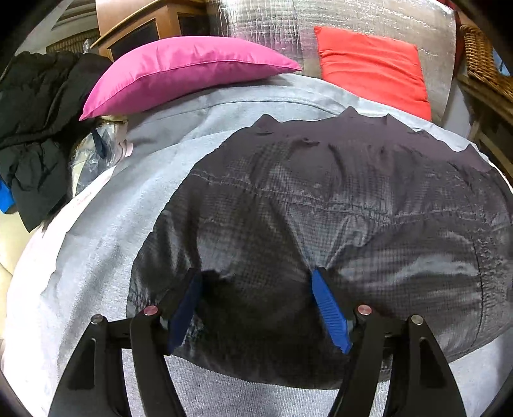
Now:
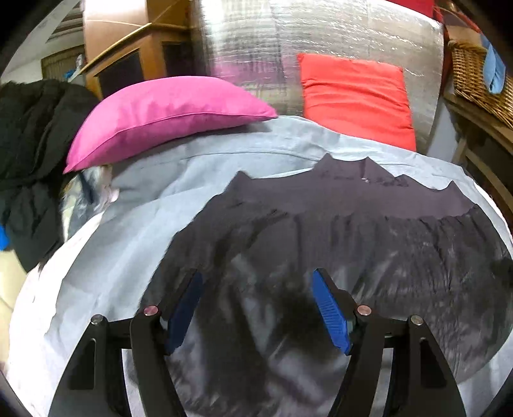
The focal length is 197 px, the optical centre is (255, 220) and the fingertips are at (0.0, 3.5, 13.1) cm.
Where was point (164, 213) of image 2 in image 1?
[183, 155]
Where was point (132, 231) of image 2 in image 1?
[146, 175]
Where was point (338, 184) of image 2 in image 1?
[363, 128]
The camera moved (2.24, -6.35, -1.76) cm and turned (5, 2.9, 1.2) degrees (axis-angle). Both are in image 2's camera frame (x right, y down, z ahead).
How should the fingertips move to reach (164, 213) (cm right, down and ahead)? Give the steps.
Match in image 1: (183, 155)
Lens distortion: too large to triangulate
Depth by eye ≈ 30.1 cm
Right of the camera ≈ -15.0 cm
Down from the camera ≈ -1.3 cm
Offset = (right, down, depth) - fingertips = (-15.0, -1.3, 30.1) - (0.0, 3.5, 13.1) = (-15.0, -4.8, 17.0) cm
Between the fingers? no
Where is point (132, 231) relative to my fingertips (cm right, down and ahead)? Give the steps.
Match in image 1: (146, 175)
Lens distortion: too large to triangulate
Depth by eye ≈ 28.0 cm
Right of the camera ≈ -20.4 cm
Down from the camera ≈ 1.7 cm
Offset = (right, down, depth) - fingertips = (-20.4, 1.7, 28.0) - (0.0, 3.5, 13.1) = (-20.4, -1.8, 14.9) cm
Between the fingers? no
